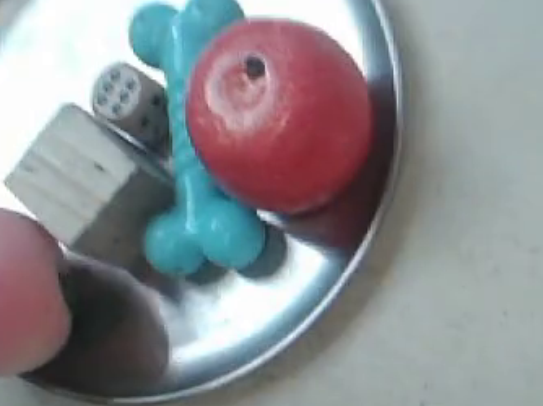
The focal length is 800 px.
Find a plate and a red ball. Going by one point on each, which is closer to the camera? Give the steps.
Plate: pixel (156, 338), depth ≈ 39.2 cm
Red ball: pixel (278, 101), depth ≈ 31.6 cm
Compare the depths: 31.6 < 39.2
Closer: red ball
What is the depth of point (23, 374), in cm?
39.7
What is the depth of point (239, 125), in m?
0.32
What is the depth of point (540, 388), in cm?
34.4
